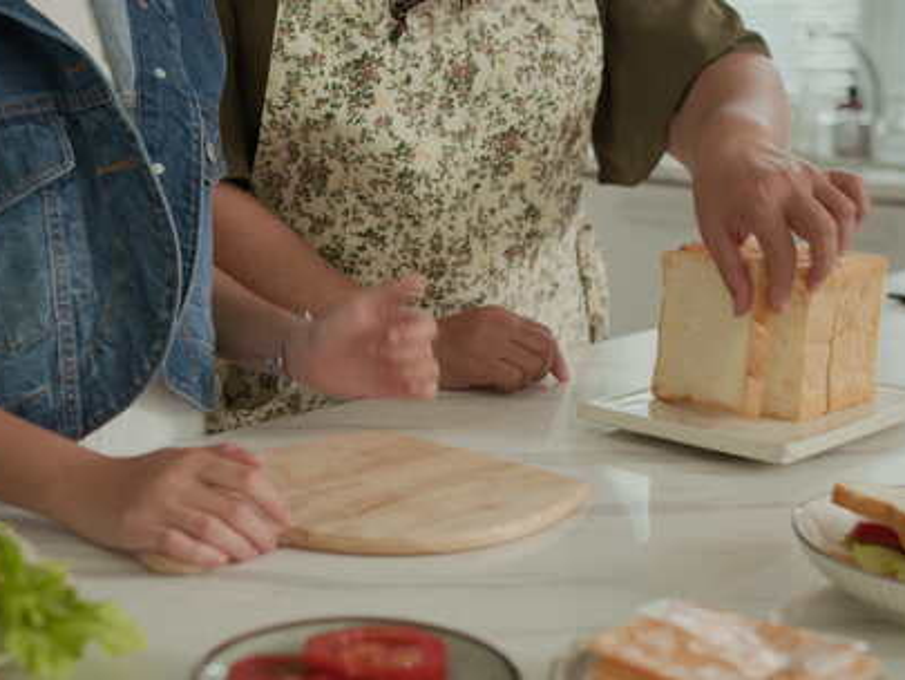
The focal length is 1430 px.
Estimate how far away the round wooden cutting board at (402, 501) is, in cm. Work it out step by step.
Endpoints: (279, 493), (585, 493)
Actual size ≈ 21.6 cm
Size in pixels = 585 − 279 = 306 px
Depth = focal length × actual size ÷ size in pixels = 1430 × 21.6 ÷ 306 = 100.9 cm
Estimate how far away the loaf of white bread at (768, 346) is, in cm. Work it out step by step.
Endpoints: (658, 328), (880, 328)
Actual size ≈ 18.8 cm
Size in pixels = 880 − 658 = 222 px
Depth = focal length × actual size ÷ size in pixels = 1430 × 18.8 ÷ 222 = 121.1 cm
